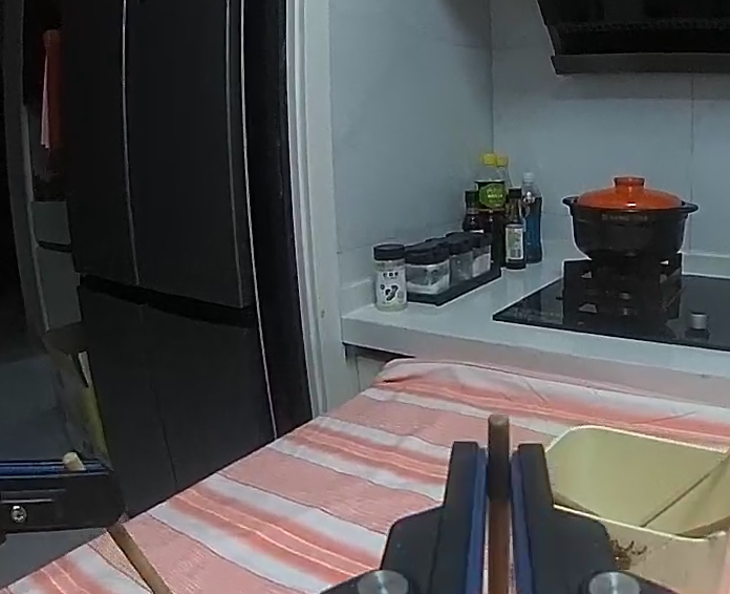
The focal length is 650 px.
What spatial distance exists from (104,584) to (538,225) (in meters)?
1.199

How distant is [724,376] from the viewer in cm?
73.5

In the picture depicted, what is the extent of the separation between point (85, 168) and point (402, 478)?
1303 millimetres

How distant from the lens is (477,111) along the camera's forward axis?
143.4 cm

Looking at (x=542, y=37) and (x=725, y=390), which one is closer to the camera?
(x=725, y=390)

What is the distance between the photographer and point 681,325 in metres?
0.922

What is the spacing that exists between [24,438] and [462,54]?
2445mm

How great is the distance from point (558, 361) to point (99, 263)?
4.110 ft

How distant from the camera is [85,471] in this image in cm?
18.9

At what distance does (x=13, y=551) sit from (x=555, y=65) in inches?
81.88

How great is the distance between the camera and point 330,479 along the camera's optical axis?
70.7 cm

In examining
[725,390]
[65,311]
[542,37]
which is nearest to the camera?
[725,390]

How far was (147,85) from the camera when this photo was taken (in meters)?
1.315

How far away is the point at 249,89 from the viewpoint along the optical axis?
1.063 meters

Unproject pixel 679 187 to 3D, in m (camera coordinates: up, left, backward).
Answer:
(0.238, -0.667, -1.253)

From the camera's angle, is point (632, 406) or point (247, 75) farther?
point (247, 75)

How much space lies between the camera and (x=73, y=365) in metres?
2.002

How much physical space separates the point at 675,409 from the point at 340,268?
0.615m

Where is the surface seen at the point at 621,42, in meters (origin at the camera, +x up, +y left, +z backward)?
(0.520, -0.501, -1.156)

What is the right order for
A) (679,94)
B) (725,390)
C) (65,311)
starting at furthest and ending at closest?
(65,311) → (679,94) → (725,390)

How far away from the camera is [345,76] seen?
3.530ft

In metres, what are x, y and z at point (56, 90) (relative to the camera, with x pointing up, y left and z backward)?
(0.580, 0.928, -1.668)
